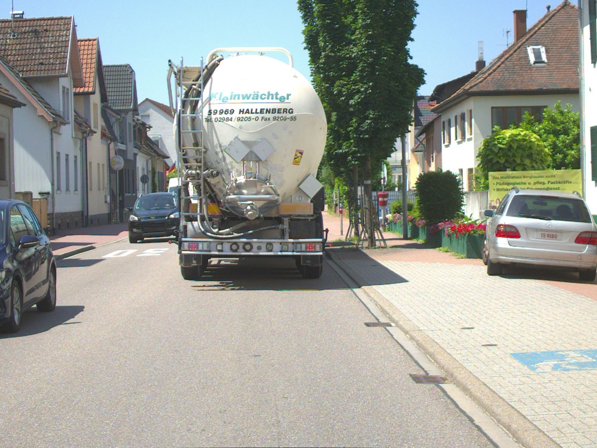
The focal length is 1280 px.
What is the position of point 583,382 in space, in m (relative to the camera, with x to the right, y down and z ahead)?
(2.24, 1.23, 10.08)

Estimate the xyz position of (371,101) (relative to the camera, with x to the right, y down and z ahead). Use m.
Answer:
(1.75, -2.91, 30.55)

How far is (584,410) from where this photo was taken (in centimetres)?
882

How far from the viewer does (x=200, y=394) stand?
997 cm

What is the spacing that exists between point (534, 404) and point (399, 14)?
73.3ft

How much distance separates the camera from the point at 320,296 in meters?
19.2

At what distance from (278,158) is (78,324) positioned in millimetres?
5506

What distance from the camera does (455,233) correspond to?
28.8m

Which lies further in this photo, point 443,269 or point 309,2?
point 309,2

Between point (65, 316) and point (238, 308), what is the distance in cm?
233

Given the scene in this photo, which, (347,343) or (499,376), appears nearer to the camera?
(499,376)

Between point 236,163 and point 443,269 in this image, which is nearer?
point 236,163

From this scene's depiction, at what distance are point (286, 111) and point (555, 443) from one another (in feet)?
41.3

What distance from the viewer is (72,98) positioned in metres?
53.1

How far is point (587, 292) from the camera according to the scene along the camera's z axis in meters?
18.2

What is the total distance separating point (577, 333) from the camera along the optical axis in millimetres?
13385

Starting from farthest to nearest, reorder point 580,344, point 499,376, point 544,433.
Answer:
1. point 580,344
2. point 499,376
3. point 544,433

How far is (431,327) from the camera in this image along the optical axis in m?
14.5

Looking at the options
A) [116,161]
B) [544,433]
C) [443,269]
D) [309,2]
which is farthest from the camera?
[116,161]

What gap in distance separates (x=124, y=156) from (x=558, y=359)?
57.7 metres

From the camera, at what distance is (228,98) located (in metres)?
20.0

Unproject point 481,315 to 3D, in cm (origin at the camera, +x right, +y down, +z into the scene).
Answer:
(223, 110, 1561)

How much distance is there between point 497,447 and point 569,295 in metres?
9.83
